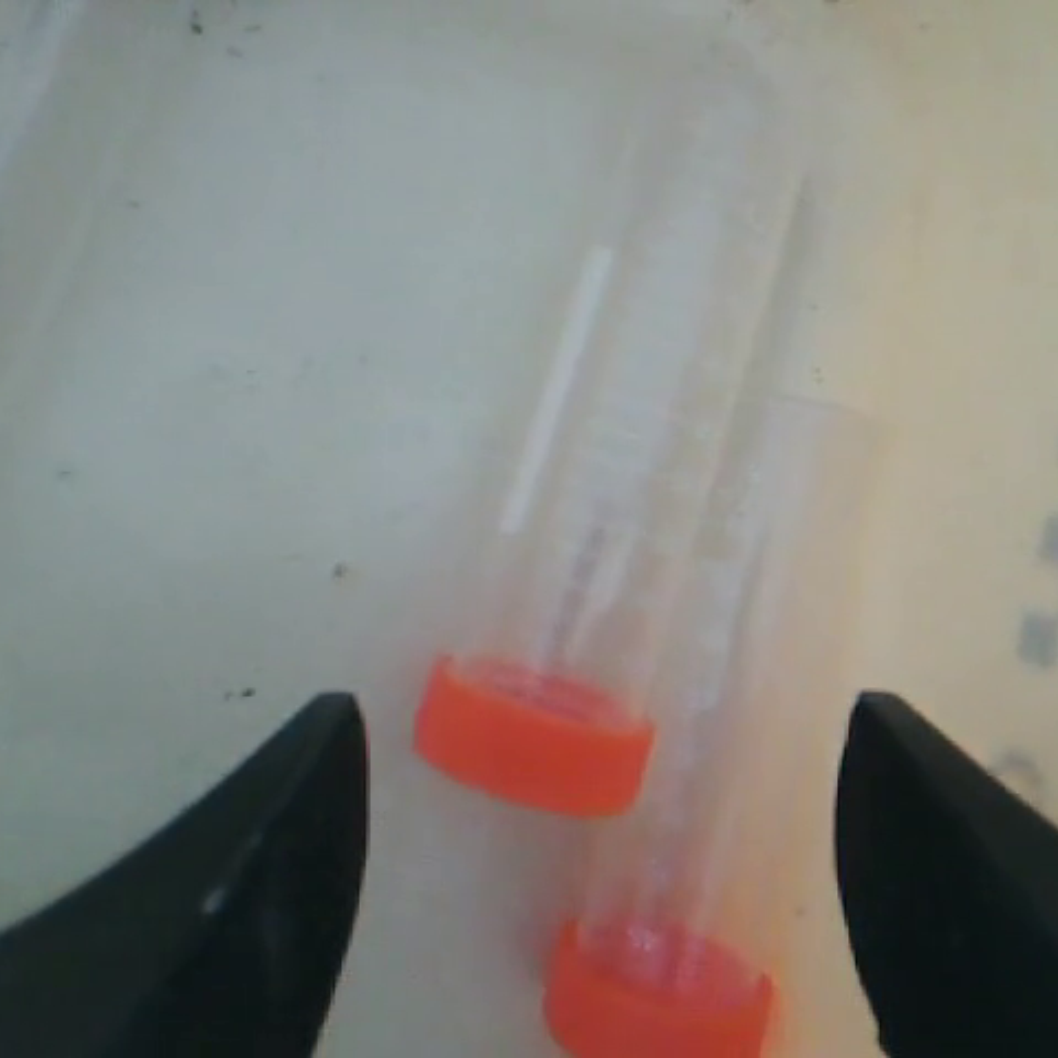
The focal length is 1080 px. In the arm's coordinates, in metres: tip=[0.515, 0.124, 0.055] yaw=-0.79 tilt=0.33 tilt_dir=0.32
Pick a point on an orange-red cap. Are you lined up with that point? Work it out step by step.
Orange-red cap: at (536, 739)
Where the gripper would land: (557, 671)
Gap right in the picture ≈ -0.003 m
Gap up in the picture ≈ -0.009 m
Picture right, in the arm's axes = (cos(yaw), sin(yaw)) = (cos(-0.79), sin(-0.79)) = (0.704, -0.710)
Picture up, in the arm's axes = (-sin(yaw), cos(yaw)) = (0.710, 0.704)
Move = gap right × picture right + gap up × picture up = -0.003 × (0.704, -0.710) + (-0.009) × (0.710, 0.704) = (-0.009, -0.004) m
New position = tip + move = (0.515, 0.124) + (-0.009, -0.004) = (0.506, 0.120) m
Distance to move = √((-0.009)² + (-0.004)²) = 0.010 m
Lined up (within 0.02 m)? 0.010 < 0.02, so yes
